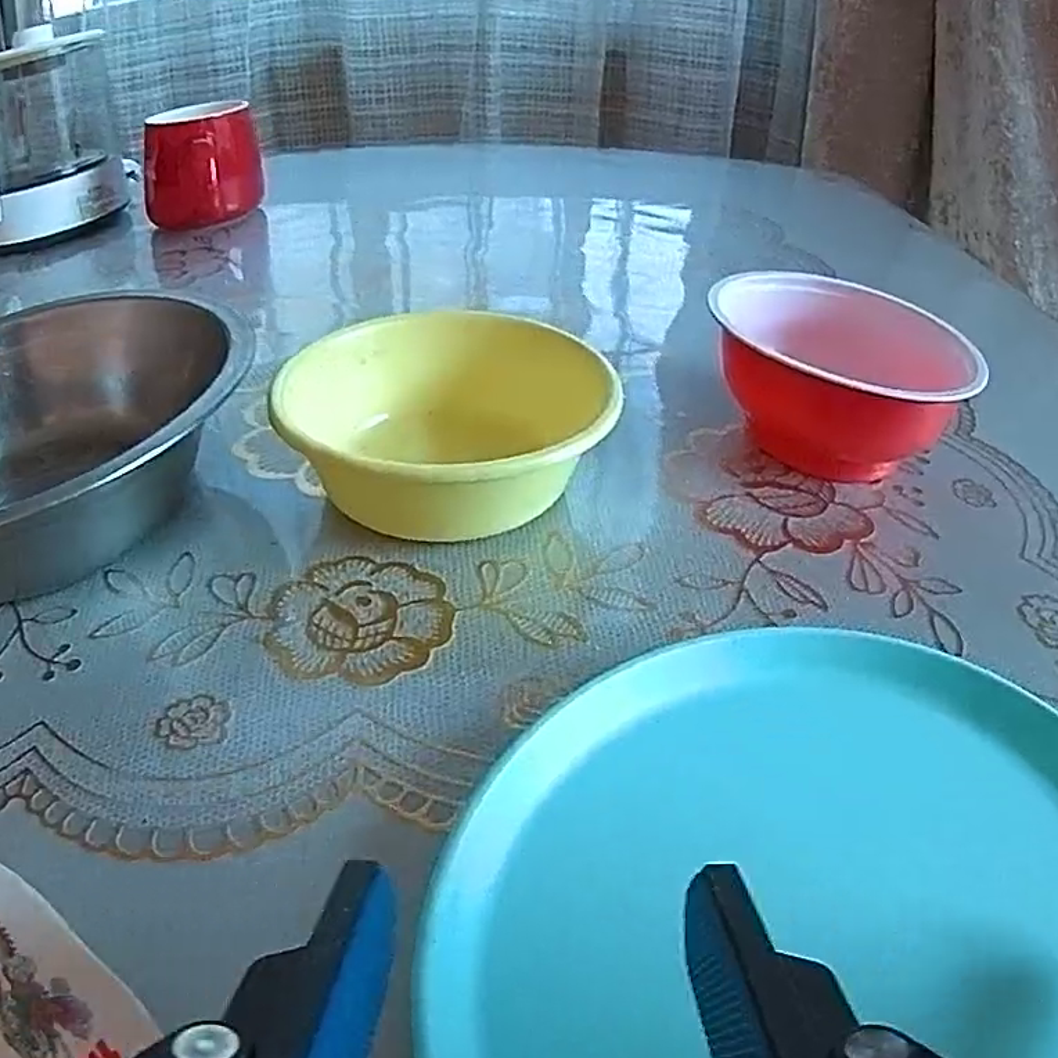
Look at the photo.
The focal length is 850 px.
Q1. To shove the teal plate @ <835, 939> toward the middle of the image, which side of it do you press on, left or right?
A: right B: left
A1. A: right

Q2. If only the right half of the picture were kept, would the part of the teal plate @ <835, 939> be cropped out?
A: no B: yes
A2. A: no

